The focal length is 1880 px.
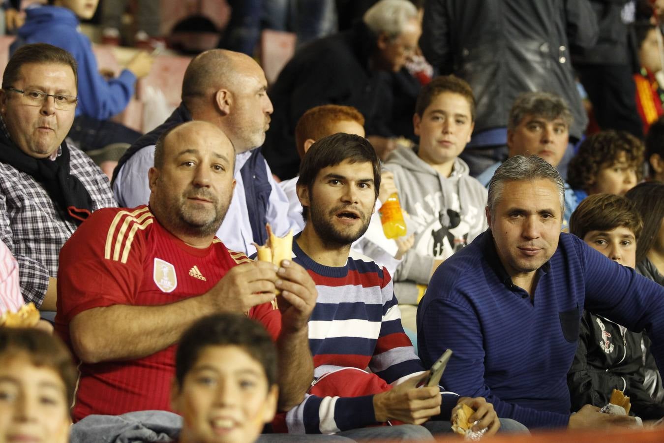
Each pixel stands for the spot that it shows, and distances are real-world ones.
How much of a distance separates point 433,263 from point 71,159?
1806 millimetres

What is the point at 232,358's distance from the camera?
357 cm

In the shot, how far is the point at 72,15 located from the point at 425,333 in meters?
4.42

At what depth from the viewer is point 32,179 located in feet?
22.5

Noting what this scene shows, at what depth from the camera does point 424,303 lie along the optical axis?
20.5ft

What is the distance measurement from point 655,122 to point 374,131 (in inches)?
75.9

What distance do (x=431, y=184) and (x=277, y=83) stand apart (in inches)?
101

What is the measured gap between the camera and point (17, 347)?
3.47m

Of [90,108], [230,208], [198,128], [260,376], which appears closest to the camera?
[260,376]

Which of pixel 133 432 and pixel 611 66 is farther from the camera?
pixel 611 66

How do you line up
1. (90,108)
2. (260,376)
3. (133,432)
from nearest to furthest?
(260,376), (133,432), (90,108)

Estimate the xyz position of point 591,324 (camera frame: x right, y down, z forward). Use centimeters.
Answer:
(98, 39, 712)

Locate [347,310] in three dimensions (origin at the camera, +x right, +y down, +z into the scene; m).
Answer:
(0.05, 0.28, 5.93)

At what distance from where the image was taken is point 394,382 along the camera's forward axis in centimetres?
592

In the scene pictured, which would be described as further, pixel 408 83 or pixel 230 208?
pixel 408 83

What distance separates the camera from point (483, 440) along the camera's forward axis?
3344mm

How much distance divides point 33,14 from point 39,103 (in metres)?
3.24

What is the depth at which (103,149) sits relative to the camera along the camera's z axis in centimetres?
954

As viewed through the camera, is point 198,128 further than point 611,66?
No

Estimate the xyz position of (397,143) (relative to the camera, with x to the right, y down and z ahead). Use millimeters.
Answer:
(371, -441, 10641)

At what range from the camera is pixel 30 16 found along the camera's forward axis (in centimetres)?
1008

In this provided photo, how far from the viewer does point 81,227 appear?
5285 mm

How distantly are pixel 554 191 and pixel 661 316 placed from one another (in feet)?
2.18
